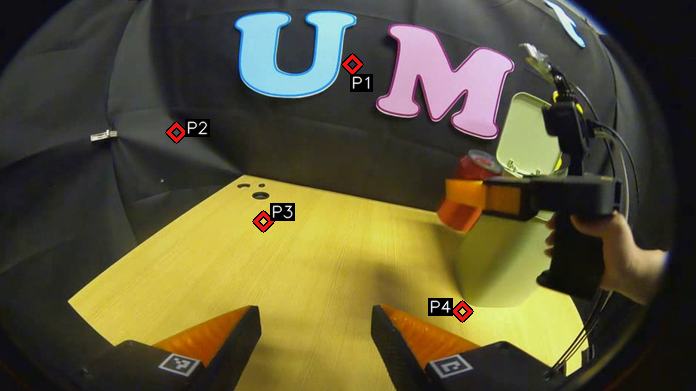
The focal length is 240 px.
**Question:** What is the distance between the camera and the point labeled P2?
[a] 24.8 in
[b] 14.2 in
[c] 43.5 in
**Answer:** a

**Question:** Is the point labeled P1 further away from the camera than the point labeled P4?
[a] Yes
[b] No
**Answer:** a

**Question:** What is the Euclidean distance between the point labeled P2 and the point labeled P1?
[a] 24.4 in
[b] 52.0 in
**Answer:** a

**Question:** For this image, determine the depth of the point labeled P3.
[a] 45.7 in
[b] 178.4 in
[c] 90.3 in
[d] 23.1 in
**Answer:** d

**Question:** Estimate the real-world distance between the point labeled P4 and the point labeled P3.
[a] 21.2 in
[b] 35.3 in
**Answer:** a

